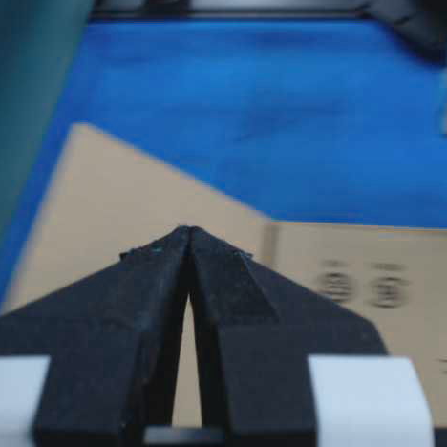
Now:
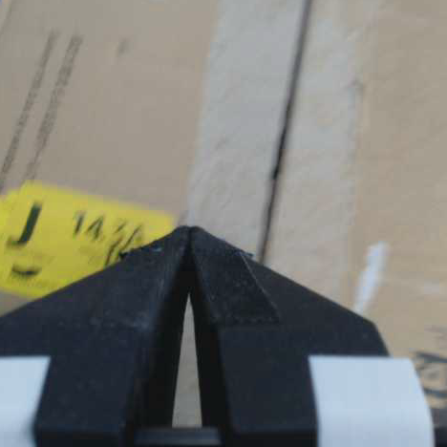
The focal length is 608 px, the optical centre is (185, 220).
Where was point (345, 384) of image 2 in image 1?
on the gripper
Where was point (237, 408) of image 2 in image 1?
on the gripper
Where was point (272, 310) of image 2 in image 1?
on the gripper
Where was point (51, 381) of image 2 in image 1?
on the gripper
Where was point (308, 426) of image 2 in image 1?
on the gripper
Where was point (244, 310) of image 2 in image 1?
on the gripper
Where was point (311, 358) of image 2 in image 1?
on the gripper
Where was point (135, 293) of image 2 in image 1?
on the gripper
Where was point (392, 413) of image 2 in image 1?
on the gripper
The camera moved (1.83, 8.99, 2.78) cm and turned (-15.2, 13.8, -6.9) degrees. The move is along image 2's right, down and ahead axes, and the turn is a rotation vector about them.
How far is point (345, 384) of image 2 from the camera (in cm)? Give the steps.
In image 1: it moves with the camera, so can't triangulate
Estimated depth: about 6.8 cm
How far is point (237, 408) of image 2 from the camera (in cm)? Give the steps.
In image 1: it moves with the camera, so can't triangulate
Estimated depth: about 6.6 cm
